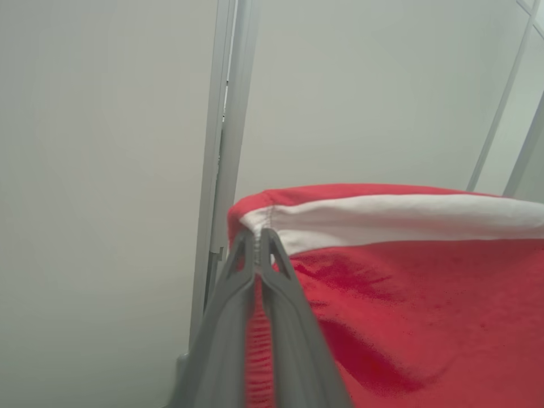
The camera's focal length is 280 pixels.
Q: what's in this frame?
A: A gripper's dark fingers are up against a red piece of fabric with a white stripe, in front of pale panels with metal framing.
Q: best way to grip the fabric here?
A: Pinch a fold firmly between the fingertips.
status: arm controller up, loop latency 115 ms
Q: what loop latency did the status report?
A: The reported loop latency is 115 ms.
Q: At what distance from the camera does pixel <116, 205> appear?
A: about 431 mm
